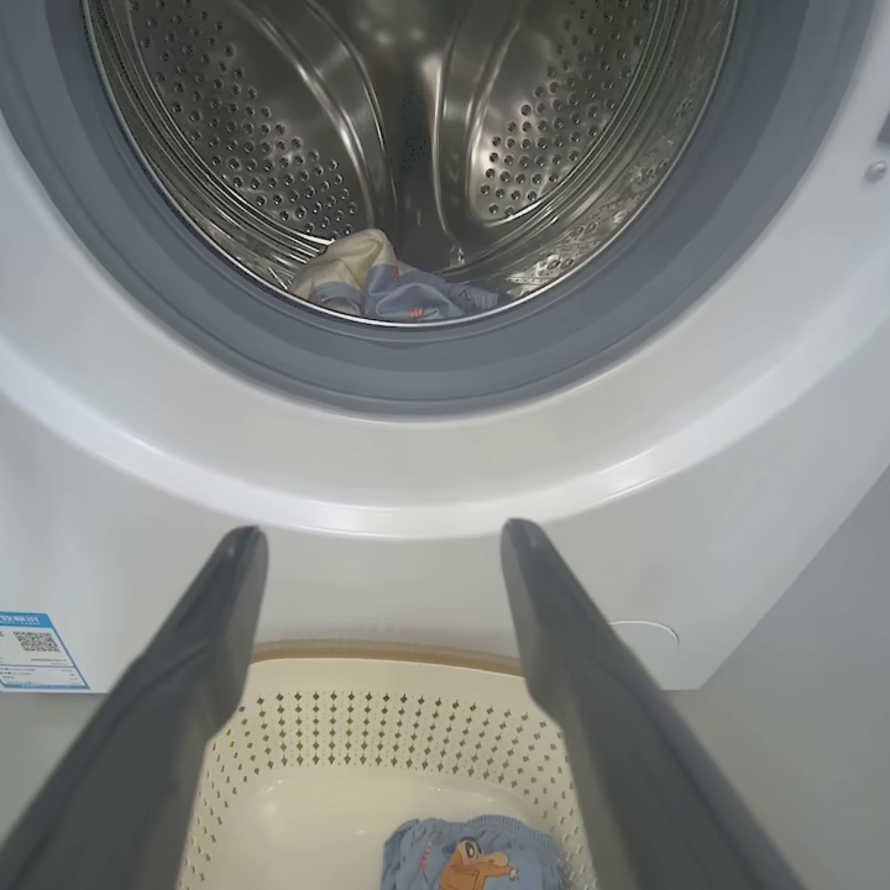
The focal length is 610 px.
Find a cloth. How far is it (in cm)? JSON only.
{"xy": [481, 854], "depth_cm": 34.5}
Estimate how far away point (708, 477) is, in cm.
33.3
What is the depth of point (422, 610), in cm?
40.2
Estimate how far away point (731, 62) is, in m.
0.25
